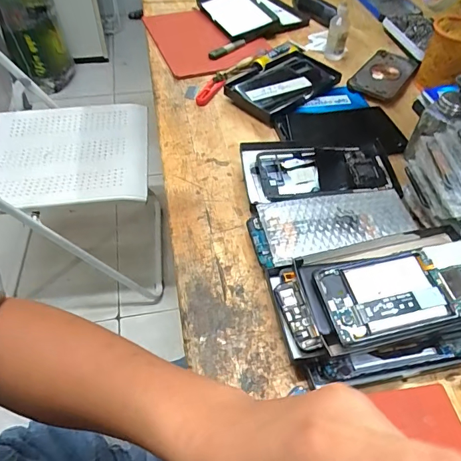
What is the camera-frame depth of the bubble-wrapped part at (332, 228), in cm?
46.3
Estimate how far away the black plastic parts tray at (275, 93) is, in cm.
66.5
